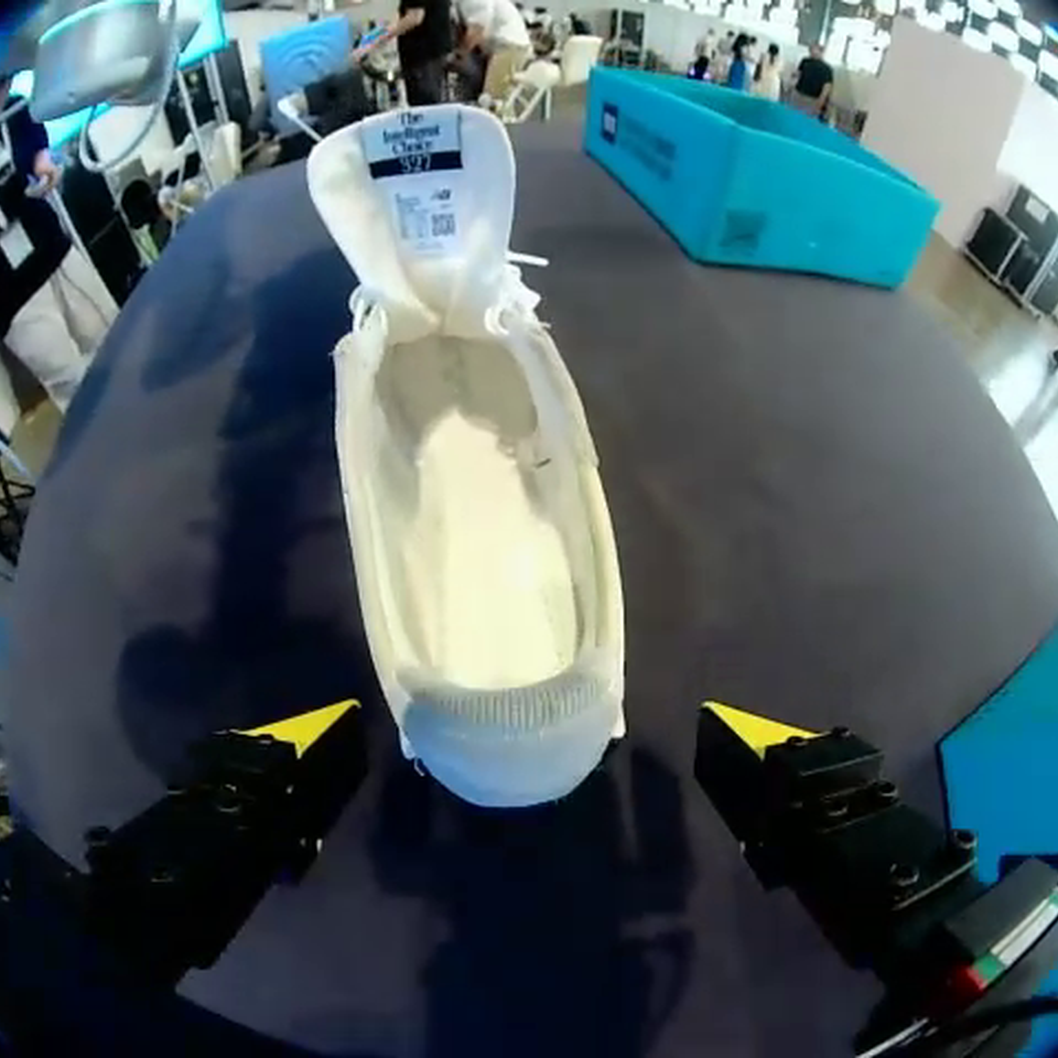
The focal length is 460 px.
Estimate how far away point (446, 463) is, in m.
0.217
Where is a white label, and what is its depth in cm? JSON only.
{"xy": [411, 150], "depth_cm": 11.6}
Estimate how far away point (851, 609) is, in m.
0.206
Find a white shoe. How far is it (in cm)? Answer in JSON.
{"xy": [470, 552], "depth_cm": 20.6}
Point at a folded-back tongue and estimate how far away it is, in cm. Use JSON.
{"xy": [415, 210], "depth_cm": 13.9}
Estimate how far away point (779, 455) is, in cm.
24.7
